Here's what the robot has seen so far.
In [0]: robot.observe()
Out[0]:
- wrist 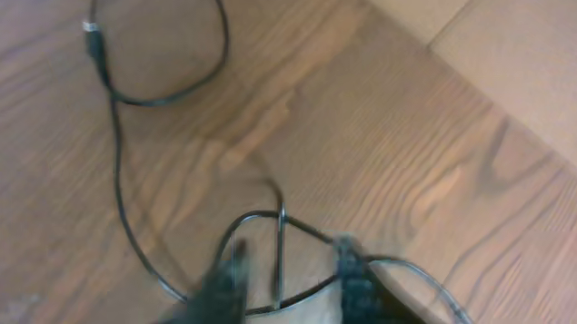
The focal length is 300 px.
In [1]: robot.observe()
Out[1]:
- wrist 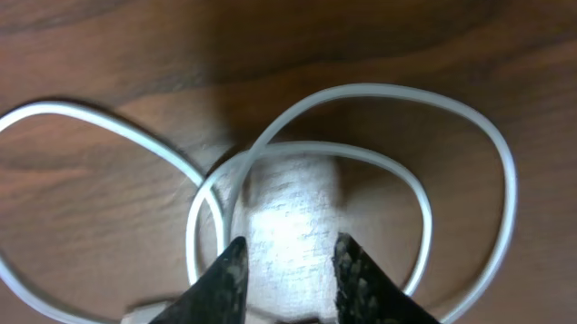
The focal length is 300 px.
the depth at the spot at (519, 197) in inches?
about 4.2 in

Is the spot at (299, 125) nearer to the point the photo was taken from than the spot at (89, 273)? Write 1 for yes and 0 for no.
1

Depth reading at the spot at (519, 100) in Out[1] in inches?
about 3.6 in

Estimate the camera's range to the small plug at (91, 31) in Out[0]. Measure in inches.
about 12.6 in

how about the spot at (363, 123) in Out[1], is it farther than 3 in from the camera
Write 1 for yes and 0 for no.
1

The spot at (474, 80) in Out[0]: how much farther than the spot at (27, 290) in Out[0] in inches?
about 3.7 in

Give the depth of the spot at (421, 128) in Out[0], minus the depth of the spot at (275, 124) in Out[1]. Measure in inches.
9.2 in

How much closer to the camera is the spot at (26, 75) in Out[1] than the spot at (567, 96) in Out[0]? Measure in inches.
8.2 in

